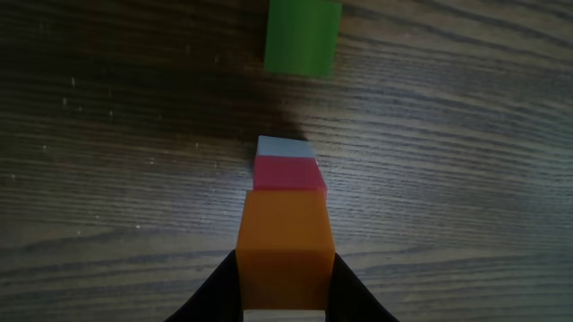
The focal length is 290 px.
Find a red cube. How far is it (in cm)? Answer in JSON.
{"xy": [288, 174], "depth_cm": 11.2}
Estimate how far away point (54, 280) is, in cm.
17.5
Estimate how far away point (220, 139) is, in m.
0.147
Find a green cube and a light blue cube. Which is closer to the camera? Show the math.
Green cube: pixel (303, 36), depth: about 10.5 cm
Light blue cube: pixel (286, 146), depth: about 14.1 cm
Comparison: 10.5 < 14.1
Closer: green cube
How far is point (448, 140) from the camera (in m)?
0.156
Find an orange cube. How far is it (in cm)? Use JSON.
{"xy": [286, 241], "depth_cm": 8.1}
